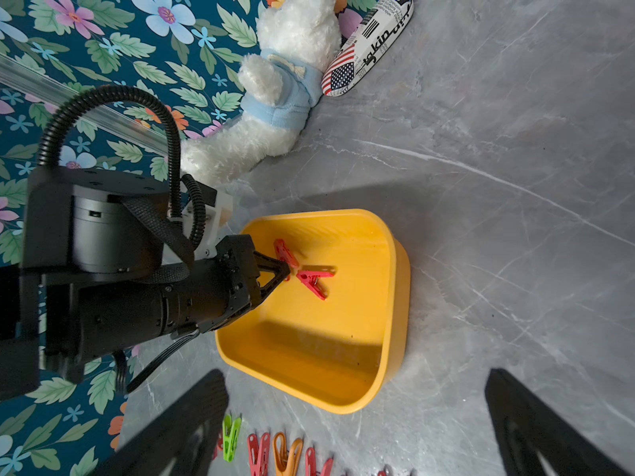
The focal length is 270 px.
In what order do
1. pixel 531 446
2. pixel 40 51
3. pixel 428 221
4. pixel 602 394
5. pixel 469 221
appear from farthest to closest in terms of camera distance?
pixel 40 51
pixel 428 221
pixel 469 221
pixel 602 394
pixel 531 446

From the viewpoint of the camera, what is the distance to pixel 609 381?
0.160 m

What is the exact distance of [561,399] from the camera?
17.4 cm

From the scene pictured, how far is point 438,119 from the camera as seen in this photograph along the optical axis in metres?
0.287

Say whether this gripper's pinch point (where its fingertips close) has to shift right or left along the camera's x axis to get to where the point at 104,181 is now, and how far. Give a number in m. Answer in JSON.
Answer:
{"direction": "left", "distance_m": 0.131}

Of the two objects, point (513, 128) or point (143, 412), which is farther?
point (143, 412)

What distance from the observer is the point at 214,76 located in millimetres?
548

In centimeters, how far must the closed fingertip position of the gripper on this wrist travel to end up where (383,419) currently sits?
20.4

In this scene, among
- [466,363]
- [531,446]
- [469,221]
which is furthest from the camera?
[469,221]

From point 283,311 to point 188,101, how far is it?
1.657 feet

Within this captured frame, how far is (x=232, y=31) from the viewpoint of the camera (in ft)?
1.515

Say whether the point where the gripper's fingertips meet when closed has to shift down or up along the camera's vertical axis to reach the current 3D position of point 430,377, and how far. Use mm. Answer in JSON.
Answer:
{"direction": "down", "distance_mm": 70}

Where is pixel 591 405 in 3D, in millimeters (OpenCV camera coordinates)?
(188, 108, 164)

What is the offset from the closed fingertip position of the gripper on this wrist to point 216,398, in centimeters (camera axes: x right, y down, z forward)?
(-4.8, 0.4, 0.5)

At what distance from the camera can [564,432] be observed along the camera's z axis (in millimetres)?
57

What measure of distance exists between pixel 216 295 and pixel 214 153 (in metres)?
0.205

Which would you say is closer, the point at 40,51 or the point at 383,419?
the point at 383,419

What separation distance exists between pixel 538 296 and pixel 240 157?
0.373m

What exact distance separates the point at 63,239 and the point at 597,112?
379 millimetres

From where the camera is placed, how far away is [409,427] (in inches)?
9.36

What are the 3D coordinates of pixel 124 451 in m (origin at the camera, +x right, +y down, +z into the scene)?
(-0.045, 0.047, 0.071)

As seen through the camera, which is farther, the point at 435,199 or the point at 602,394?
the point at 435,199

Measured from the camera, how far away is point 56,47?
1.698 feet

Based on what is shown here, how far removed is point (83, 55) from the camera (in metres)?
0.528

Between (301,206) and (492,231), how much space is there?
0.253 m

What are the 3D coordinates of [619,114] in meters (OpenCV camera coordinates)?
(0.243, -0.093, 0.183)

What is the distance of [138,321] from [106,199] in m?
0.077
